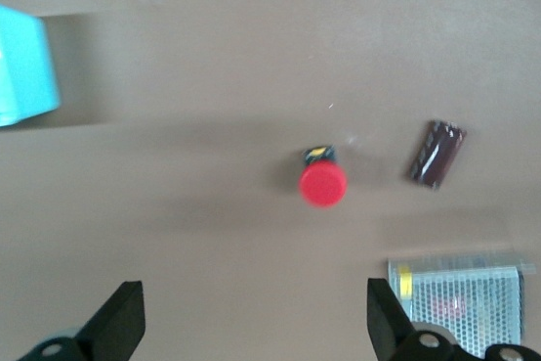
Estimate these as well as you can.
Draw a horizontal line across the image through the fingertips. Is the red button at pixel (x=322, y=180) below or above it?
In the image, the red button at pixel (x=322, y=180) is above the fingertips.
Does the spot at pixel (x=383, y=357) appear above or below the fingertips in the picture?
The spot at pixel (x=383, y=357) appears below the fingertips in the picture.
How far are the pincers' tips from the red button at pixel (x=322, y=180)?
Distance is 15.4 centimeters.
